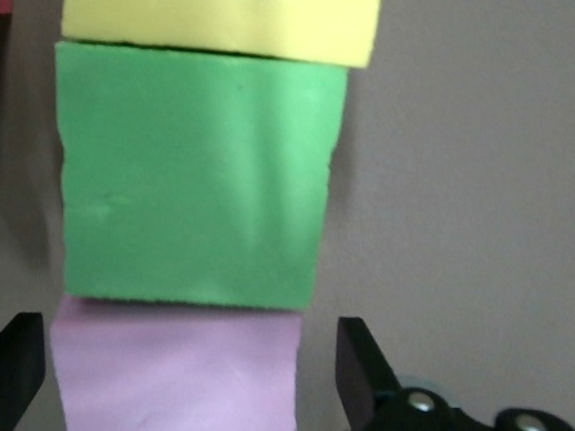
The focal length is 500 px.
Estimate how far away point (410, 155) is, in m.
0.173
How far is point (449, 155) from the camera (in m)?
0.174
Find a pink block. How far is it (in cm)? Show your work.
Location: (180, 387)
Opposite edges: (58, 377), (295, 388)
Apparent size = sqrt((295 - 58)^2 + (388 - 377)^2) = 237 px
Physical size ≈ 5.8 cm
Depth = focal length * physical size / apparent size = 500 * 5.8 / 237 = 12.2 cm
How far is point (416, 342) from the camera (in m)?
0.197
